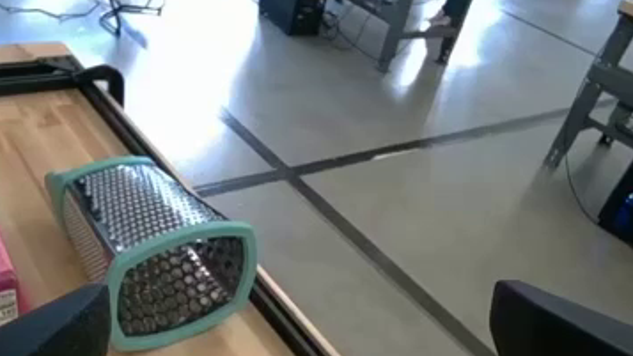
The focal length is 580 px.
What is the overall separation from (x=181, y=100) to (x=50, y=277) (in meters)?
2.249

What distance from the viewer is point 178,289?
0.579 metres

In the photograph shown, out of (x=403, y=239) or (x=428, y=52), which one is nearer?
(x=403, y=239)

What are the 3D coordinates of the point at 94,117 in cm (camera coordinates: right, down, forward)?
(-32.9, -8.9, 83.4)

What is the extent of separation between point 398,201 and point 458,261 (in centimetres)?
38.3

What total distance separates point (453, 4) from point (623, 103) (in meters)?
1.356

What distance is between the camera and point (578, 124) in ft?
9.630

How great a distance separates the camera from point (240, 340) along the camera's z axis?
56.1cm

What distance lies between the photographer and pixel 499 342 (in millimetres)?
109

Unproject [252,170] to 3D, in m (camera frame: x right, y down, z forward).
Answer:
(-0.268, -0.027, 2.381)

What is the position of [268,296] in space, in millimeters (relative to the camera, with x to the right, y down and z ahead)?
(-51, 125, 601)

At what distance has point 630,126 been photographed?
10.383ft

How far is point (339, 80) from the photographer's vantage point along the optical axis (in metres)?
3.370

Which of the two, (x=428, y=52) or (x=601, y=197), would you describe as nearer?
(x=601, y=197)

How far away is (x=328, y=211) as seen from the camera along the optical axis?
2.288 meters

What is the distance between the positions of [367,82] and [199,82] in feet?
3.365

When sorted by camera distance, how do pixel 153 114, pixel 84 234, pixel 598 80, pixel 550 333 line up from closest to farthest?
1. pixel 550 333
2. pixel 84 234
3. pixel 153 114
4. pixel 598 80

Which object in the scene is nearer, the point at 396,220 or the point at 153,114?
the point at 396,220

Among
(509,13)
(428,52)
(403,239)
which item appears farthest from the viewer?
(509,13)

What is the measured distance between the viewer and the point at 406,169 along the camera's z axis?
8.876ft

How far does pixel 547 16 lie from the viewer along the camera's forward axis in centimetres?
545.1

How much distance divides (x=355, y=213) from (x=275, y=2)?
194.2 cm

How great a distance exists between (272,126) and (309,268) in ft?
3.125
